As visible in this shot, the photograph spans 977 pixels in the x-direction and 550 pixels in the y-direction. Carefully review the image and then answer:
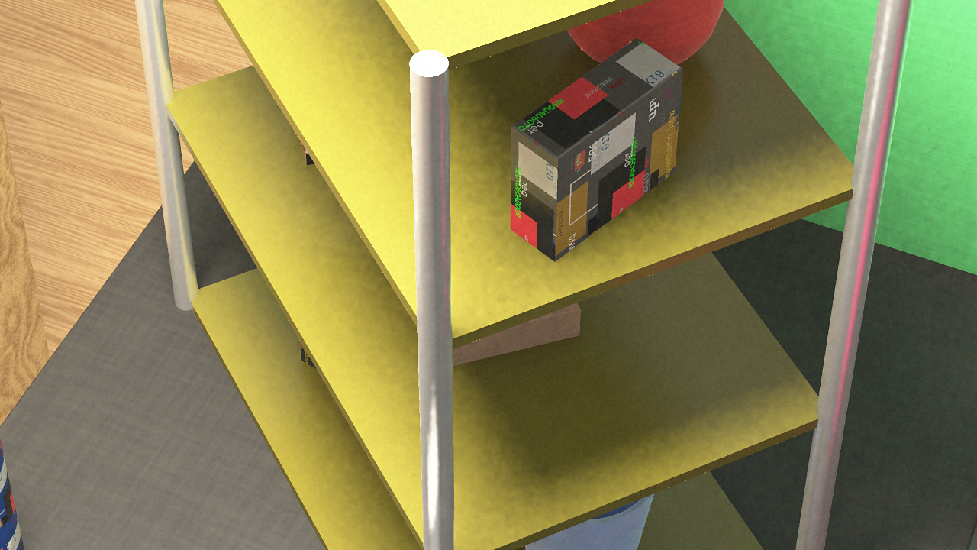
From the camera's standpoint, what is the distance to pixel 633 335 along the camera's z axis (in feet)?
4.74

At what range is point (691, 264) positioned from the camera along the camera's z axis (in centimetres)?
148.0

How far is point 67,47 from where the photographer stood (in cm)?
311.8

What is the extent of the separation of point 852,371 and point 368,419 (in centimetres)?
25.7

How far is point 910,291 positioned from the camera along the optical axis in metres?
1.72

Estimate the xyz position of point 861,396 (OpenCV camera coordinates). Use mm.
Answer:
(234, 76, 1657)

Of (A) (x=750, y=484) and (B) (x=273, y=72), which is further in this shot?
(A) (x=750, y=484)

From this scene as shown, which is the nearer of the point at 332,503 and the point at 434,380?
the point at 434,380

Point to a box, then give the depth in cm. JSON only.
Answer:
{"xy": [594, 148], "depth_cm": 120.8}

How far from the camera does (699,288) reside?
1469 millimetres

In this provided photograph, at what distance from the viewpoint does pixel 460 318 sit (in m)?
1.22

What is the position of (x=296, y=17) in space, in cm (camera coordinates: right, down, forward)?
(-9.9, -13.2, 135.3)

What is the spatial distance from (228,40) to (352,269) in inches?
66.42

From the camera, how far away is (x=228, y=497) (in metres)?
1.60

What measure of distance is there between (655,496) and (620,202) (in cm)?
38.0

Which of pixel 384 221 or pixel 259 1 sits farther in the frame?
pixel 259 1

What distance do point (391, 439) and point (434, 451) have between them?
14.6 centimetres

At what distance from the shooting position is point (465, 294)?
1.23 metres
